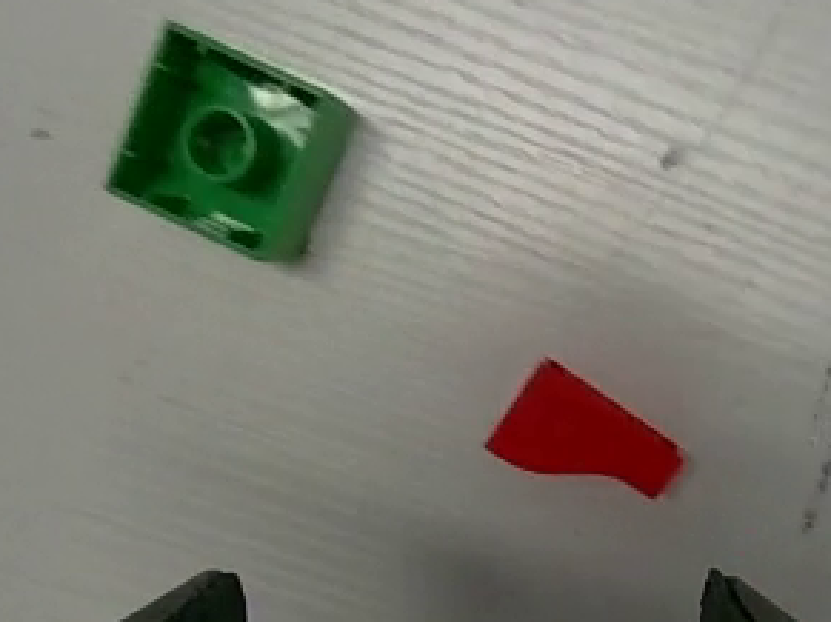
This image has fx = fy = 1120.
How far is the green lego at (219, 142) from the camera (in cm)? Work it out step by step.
Physical span ≈ 3.5 cm
Edge pixels: (135, 105), (323, 188)
Span in pixels = √((323 − 135)² + (188 − 105)²) = 206 px
Depth = focal length × physical span / span in pixels = 1120 × 3.5 / 206 = 19.0 cm
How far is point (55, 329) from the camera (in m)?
0.225
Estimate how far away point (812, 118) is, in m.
0.205
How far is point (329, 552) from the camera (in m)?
0.228
